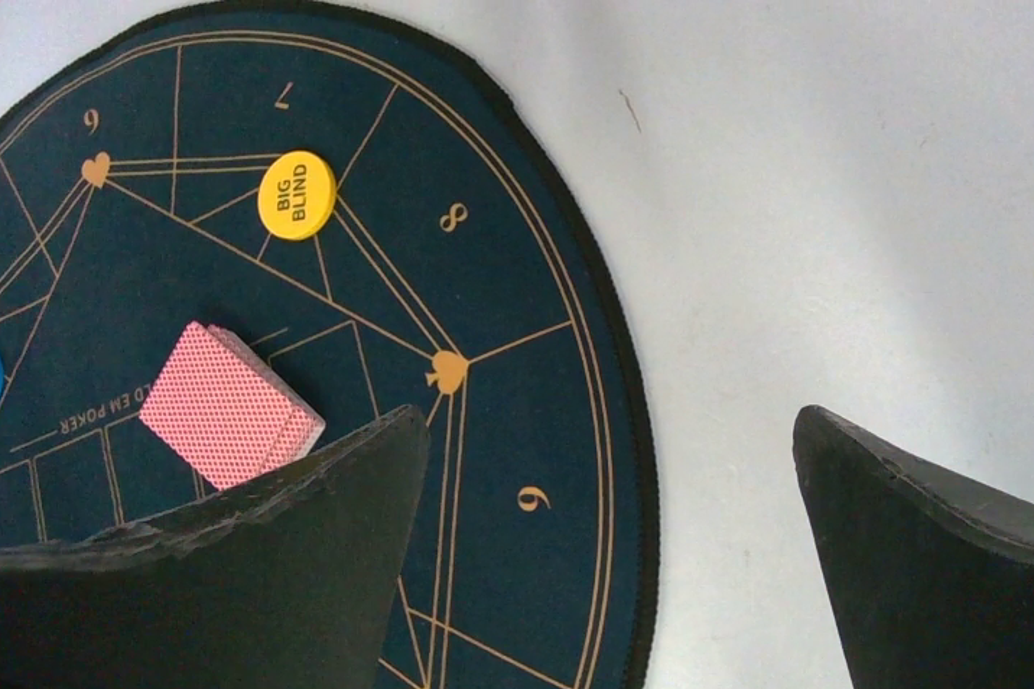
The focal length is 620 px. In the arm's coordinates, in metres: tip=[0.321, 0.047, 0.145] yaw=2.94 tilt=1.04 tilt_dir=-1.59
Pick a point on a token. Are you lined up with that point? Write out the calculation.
Token: at (296, 195)
Where the gripper would land if lowered vertically: (704, 423)
Error right in the image ~ -0.221 m
Error up in the image ~ 0.129 m
Image right, in the arm's axes = (cos(yaw), sin(yaw)) = (cos(2.94), sin(2.94)) = (-0.980, 0.200)
Image up, in the arm's axes = (-sin(yaw), cos(yaw)) = (-0.200, -0.980)
Move = error right * image right + error up * image up = -0.221 * (-0.980, 0.200) + 0.129 * (-0.200, -0.980) = (0.191, -0.171) m
New position = tip + move = (0.321, 0.047) + (0.191, -0.171) = (0.512, -0.124) m
Length of the move = sqrt(0.191**2 + (-0.171)**2) = 0.256 m
Lined up (within 0.02 m)? 0.256 >= 0.02, so no
